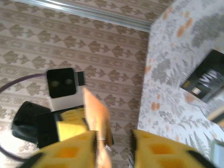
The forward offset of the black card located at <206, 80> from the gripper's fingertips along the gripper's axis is 13.4 centimeters.
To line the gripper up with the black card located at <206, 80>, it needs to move 15.5 centimeters to the right.
